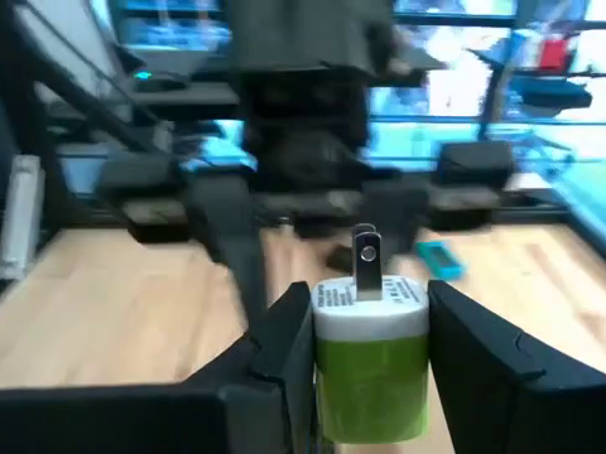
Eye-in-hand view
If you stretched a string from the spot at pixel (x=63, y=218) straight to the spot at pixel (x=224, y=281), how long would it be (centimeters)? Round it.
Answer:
25
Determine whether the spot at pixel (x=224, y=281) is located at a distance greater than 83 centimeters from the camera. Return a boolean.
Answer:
false
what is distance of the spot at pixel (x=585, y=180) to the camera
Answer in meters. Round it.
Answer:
2.61
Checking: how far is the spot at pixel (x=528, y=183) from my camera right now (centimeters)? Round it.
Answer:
64
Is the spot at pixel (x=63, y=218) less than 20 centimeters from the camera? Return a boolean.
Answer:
false
